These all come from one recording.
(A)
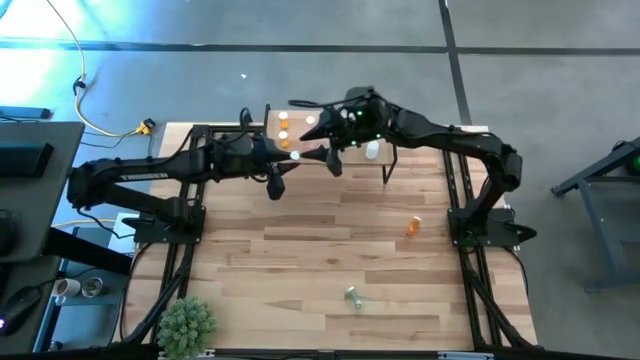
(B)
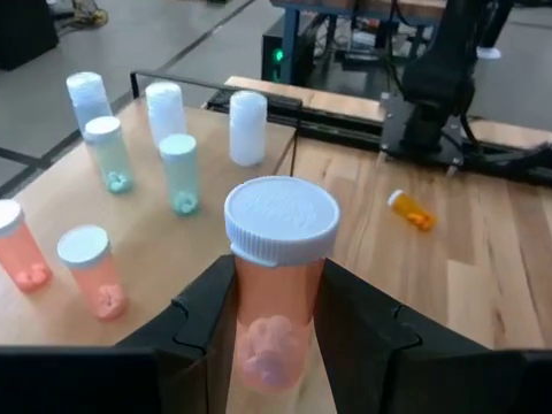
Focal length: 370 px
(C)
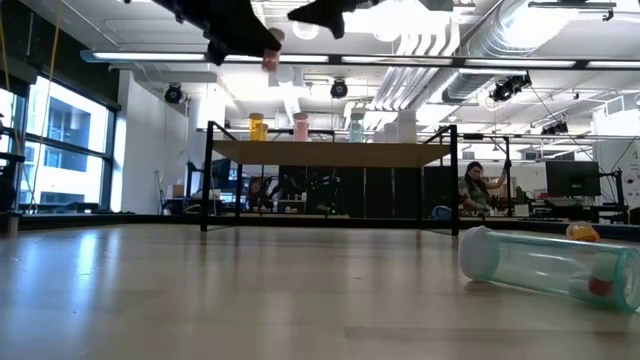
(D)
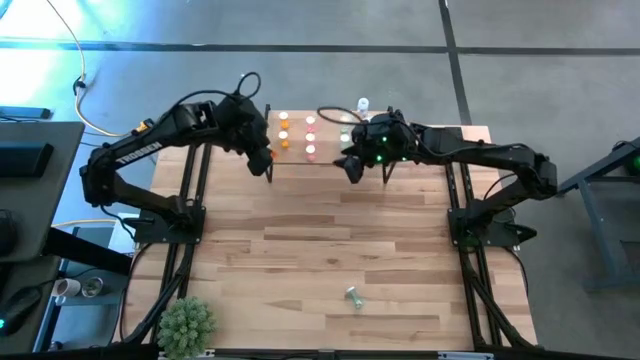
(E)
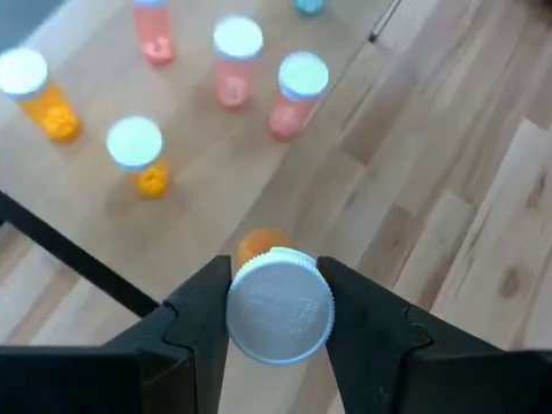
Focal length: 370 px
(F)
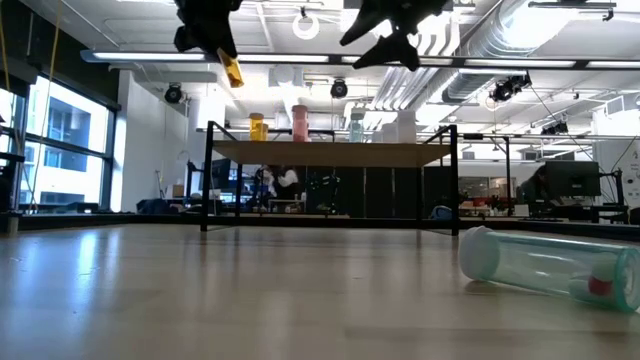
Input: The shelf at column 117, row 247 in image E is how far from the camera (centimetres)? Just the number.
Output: 22.2
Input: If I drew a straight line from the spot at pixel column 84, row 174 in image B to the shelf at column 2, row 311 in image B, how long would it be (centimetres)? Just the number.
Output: 14.2
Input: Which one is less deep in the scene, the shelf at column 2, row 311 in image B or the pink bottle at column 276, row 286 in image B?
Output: pink bottle
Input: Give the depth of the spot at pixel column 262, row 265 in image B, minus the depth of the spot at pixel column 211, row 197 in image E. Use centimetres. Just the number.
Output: -15.7
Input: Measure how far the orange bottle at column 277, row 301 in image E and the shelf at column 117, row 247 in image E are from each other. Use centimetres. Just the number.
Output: 16.6
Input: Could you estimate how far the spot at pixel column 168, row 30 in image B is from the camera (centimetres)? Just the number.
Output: 350.7
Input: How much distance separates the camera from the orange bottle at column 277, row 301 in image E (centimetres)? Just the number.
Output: 8.8
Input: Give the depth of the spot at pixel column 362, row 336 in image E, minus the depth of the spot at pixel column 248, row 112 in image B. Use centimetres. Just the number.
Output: -24.6
